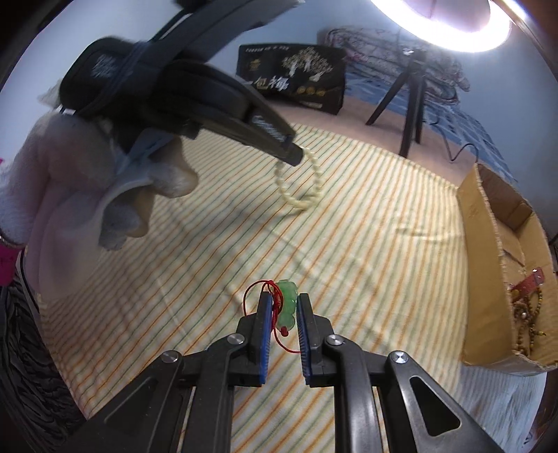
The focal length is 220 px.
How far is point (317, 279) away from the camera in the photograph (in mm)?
167

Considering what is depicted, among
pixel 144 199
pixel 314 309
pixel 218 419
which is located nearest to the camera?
pixel 218 419

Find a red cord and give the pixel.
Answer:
[254,289]

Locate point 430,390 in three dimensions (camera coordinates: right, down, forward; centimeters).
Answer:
(5.0, 4.9, 4.5)

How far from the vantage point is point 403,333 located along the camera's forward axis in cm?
13.9

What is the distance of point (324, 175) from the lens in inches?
9.49

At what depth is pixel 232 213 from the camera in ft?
0.68

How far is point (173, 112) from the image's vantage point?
2.48 inches

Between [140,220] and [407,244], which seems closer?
[140,220]

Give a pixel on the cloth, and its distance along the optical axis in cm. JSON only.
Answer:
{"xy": [348, 244], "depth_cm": 18.6}

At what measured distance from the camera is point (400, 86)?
0.832 ft

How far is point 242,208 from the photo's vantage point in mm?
209

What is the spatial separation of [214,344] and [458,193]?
34.7cm

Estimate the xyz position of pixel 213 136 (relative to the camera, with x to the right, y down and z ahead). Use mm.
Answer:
(-105, -168, 297)

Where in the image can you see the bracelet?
(299,194)

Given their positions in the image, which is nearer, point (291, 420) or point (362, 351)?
point (362, 351)

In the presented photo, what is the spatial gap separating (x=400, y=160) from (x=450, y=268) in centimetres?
18.3

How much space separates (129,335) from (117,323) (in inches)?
0.76

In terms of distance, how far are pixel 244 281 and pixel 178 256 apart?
6.7cm

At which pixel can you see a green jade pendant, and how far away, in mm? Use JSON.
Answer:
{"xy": [287, 303], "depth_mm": 124}

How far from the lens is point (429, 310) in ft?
0.48
